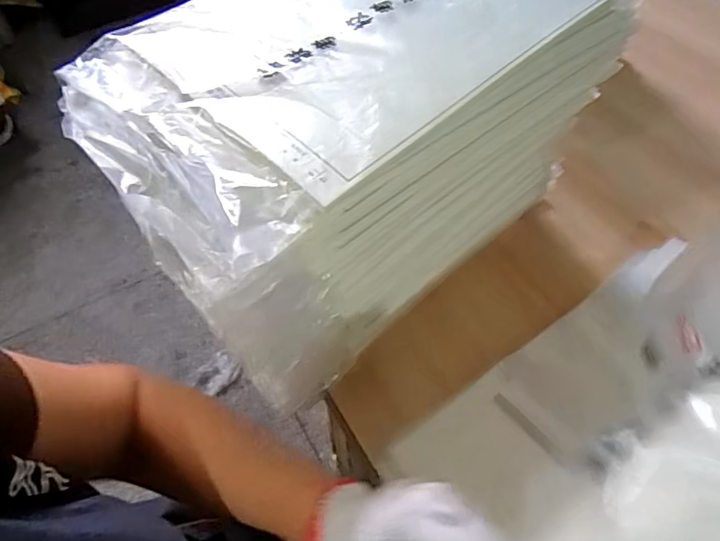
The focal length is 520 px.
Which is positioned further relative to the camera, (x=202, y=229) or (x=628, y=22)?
(x=628, y=22)

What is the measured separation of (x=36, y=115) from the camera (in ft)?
6.95

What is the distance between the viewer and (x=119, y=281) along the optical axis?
171.2 centimetres

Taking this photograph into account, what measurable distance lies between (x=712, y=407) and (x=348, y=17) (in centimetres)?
41.8

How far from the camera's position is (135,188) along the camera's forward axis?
1.240 ft

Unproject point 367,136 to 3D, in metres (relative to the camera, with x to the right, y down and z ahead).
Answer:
(0.005, -0.097, 0.370)

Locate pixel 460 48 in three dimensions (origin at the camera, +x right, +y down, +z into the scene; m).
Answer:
(0.085, -0.189, 0.433)

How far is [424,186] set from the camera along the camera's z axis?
0.43 m

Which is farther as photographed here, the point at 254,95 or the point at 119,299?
the point at 119,299

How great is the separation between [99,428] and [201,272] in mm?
124

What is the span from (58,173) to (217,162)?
1968 mm

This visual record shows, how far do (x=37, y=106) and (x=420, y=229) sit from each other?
7.633 ft

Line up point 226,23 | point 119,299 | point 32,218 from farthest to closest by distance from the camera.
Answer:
1. point 32,218
2. point 119,299
3. point 226,23

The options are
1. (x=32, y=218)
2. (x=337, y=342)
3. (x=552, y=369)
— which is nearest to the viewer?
(x=337, y=342)

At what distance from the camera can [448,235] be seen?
0.56 m

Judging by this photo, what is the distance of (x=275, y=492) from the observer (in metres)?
0.36

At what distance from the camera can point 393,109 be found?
15.15 inches

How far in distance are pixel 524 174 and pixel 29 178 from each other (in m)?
1.99

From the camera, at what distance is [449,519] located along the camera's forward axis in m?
0.29

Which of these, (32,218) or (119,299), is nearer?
(119,299)

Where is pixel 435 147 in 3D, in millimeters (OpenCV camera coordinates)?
(58, -96, 398)

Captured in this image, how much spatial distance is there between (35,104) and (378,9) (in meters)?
2.30

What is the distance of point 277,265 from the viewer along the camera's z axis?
35.1 cm
